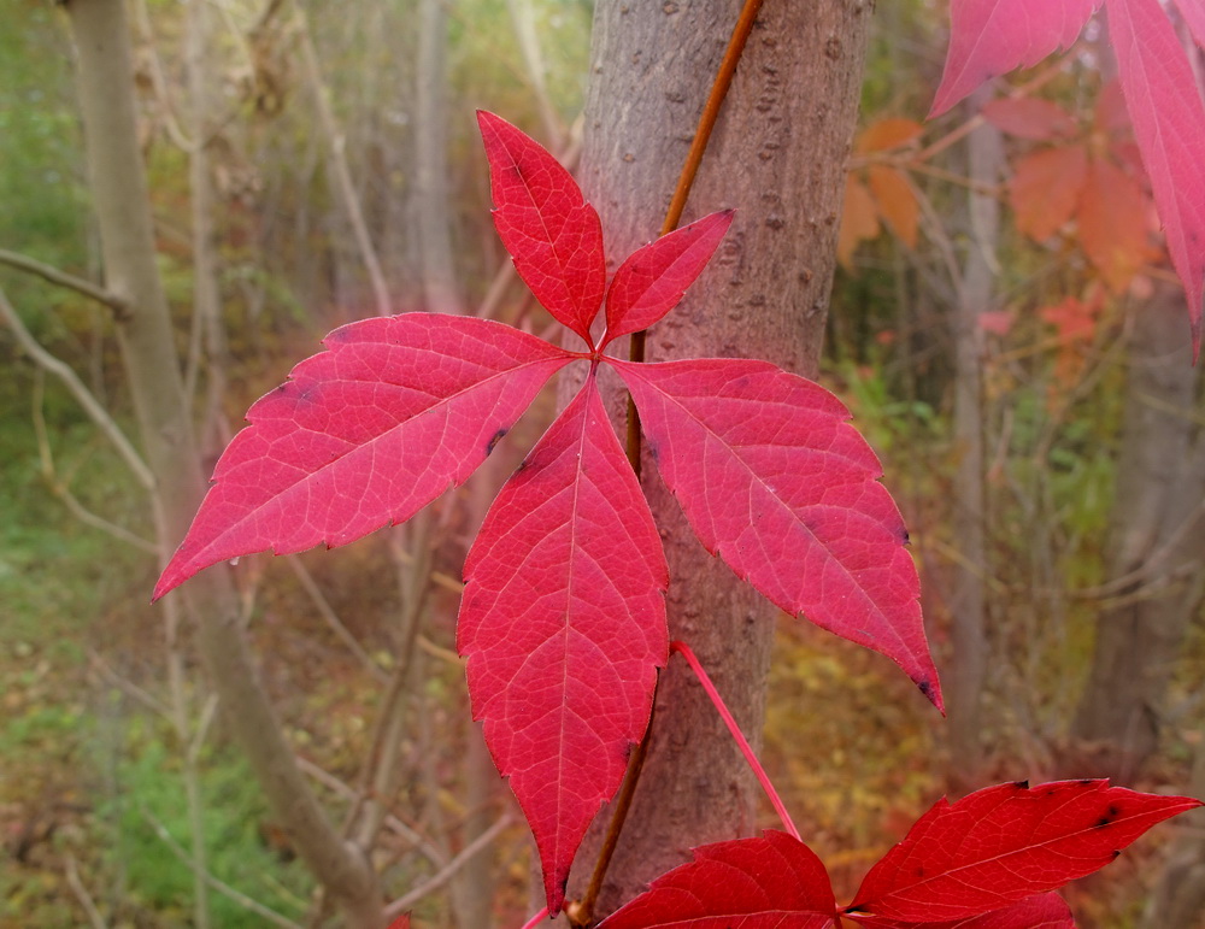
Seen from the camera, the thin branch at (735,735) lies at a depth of 0.19 meters.
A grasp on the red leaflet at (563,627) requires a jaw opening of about 0.04 meters.
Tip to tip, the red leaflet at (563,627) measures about 0.09 meters.
